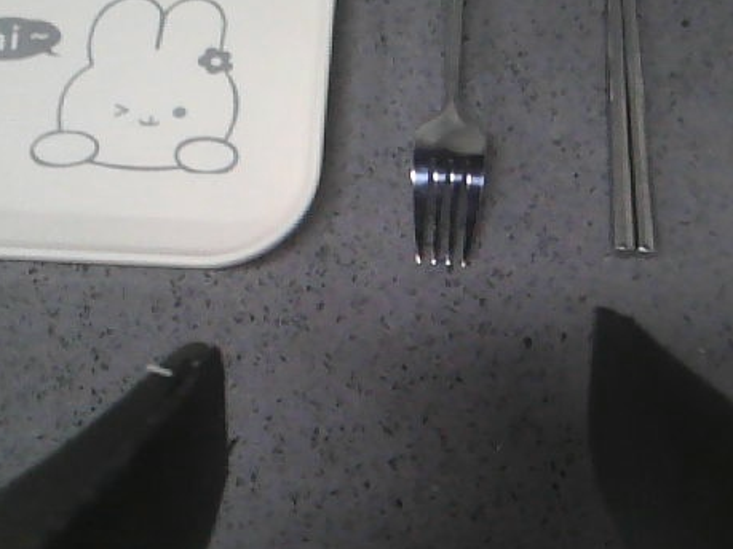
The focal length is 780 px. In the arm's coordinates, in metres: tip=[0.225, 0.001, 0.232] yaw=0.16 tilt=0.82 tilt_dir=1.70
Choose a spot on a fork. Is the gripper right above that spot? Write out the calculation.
Fork: pixel (446, 174)
Going straight down, the gripper lands at: (403, 483)
Offset right in the picture ≈ 0.016 m
Offset up in the picture ≈ 0.093 m
Picture right, in the arm's axes = (cos(yaw), sin(yaw)) = (cos(0.16), sin(0.16)) = (0.987, 0.159)
Picture up, in the arm's axes = (-sin(yaw), cos(yaw)) = (-0.159, 0.987)
Move = offset right × picture right + offset up × picture up = 0.016 × (0.987, 0.159) + 0.093 × (-0.159, 0.987) = (0.001, 0.094) m
Target = tip + move = (0.225, 0.001) + (0.001, 0.094) = (0.226, 0.095) m
Length of the move = √(0.001² + 0.094²) = 0.094 m
Lined up (within 0.02 m)? 0.094 ≥ 0.02, so no
